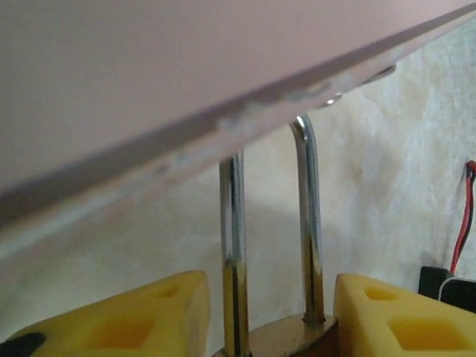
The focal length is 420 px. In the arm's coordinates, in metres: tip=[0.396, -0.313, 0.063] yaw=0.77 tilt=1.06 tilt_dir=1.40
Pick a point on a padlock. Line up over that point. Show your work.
Padlock: at (290, 354)
Spot straight below the gripper: (271, 292)
Error right in the image ≈ -0.015 m (as if seen from straight overhead; perspective puts the point's pixel right of the landing spot)
Error up in the image ≈ -0.005 m
Image right, in the arm's axes = (cos(yaw), sin(yaw)) = (cos(0.77), sin(0.77)) = (0.718, 0.696)
Image up, in the arm's axes = (-sin(yaw), cos(yaw)) = (-0.696, 0.718)
Move = error right * image right + error up * image up = -0.015 * (0.718, 0.696) + (-0.005) * (-0.696, 0.718) = (-0.007, -0.014) m
Target = tip + move = (0.396, -0.313) + (-0.007, -0.014) = (0.389, -0.327) m
Distance to move = sqrt((-0.007)^2 + (-0.014)^2) = 0.016 m
Lined up already (within 0.02 m)? 0.016 < 0.02, so yes
